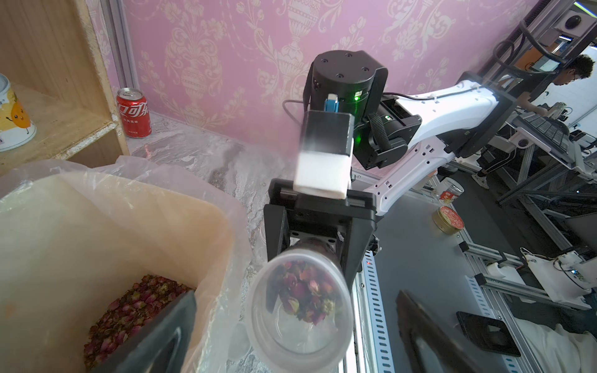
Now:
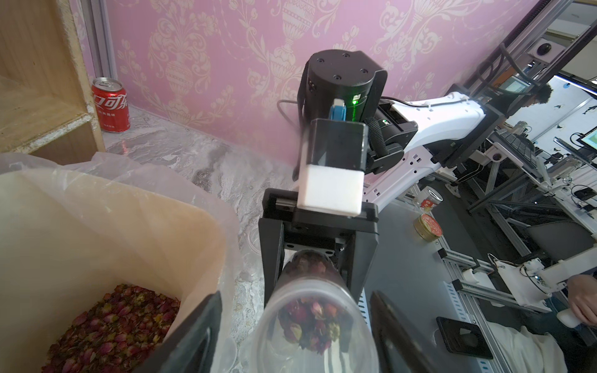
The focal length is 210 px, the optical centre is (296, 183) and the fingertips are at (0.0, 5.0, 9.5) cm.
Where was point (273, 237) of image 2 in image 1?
[275, 222]
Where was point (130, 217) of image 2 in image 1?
[149, 212]
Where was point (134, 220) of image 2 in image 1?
[153, 215]
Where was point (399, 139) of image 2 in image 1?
[402, 133]
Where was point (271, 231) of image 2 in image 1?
[274, 217]
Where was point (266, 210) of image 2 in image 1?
[272, 199]
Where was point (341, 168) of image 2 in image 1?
[328, 153]
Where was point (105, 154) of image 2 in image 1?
[127, 157]
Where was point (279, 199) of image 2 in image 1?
[284, 188]
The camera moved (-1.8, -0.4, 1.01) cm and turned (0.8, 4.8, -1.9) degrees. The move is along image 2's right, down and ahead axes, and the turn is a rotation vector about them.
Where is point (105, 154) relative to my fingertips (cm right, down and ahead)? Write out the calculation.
Same point in image 1: (127, 157)
Lens distortion: small
Without the rotation = (127, 157) rotated by (-0.8, -4.8, 1.9) degrees = (97, 152)
Disparity in x = 97 - 105 = -8 px, too small to triangulate
Estimated depth ≈ 22.3 cm
Right of the camera ≈ -20.3 cm
Down from the camera ≈ -2.9 cm
From the fingertips = (right, down, depth) - fingertips = (-20.3, -2.9, 22.3) - (0.0, 5.0, 9.5) = (-20.3, -7.9, 12.8) cm
Between the fingers? no
